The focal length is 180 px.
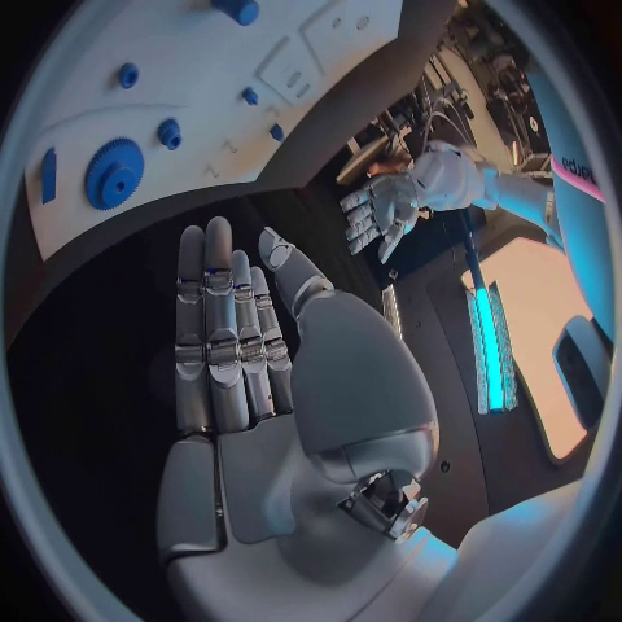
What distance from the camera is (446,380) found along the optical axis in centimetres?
123.5

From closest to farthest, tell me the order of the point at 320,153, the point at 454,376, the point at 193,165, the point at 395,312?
the point at 193,165, the point at 320,153, the point at 454,376, the point at 395,312

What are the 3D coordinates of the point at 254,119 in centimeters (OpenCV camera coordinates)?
(-7.4, -21.9, 18.6)

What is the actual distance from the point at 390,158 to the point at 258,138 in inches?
67.14

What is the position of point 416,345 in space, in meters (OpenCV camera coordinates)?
(1.253, 0.315, 1.740)

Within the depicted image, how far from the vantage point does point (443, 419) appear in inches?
41.51

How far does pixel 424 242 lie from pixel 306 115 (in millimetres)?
3155

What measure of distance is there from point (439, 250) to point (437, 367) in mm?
2029

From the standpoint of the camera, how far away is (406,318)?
2162 mm

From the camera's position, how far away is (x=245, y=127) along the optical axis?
0.617 feet

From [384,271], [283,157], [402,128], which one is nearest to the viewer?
[283,157]

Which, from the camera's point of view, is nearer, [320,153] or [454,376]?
[320,153]

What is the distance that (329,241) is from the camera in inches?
58.97

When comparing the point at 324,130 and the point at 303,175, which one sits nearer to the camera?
the point at 324,130

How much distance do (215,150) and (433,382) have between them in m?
1.871

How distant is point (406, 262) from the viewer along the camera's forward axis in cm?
280.9

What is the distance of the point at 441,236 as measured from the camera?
94.62 inches

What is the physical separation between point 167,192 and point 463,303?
2484 millimetres

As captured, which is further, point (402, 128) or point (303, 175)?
point (402, 128)

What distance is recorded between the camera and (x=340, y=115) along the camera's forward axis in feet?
1.087

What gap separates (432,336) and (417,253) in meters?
1.560

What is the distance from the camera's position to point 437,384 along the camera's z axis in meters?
1.283

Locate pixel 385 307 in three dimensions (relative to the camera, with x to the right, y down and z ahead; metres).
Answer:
(1.274, -0.038, 2.642)
